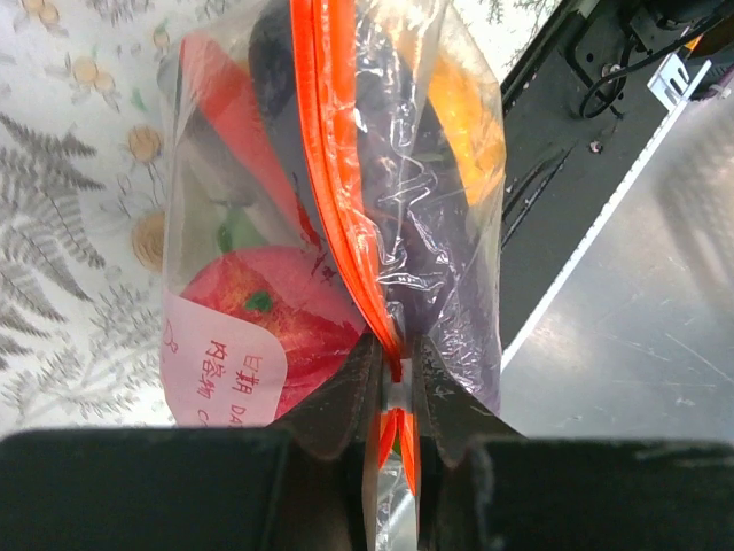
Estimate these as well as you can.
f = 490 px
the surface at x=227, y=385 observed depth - 0.152 m
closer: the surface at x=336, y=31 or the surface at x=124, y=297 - the surface at x=336, y=31
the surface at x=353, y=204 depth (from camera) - 0.126 m
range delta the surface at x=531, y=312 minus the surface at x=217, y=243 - 0.236 m
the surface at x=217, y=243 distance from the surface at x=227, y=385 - 0.043 m
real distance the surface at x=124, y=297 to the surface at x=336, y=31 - 0.244 m
